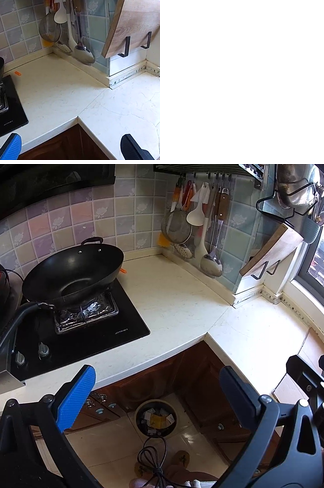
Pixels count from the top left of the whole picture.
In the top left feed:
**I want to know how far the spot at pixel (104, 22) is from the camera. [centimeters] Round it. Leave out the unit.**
49

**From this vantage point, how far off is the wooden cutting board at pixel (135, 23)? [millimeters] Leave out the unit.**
437

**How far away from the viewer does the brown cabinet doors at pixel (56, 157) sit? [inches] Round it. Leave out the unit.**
23

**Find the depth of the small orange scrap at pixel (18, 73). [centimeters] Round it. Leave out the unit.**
84

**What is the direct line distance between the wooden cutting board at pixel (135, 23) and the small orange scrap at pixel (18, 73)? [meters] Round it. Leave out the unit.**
0.73

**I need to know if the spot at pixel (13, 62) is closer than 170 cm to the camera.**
yes

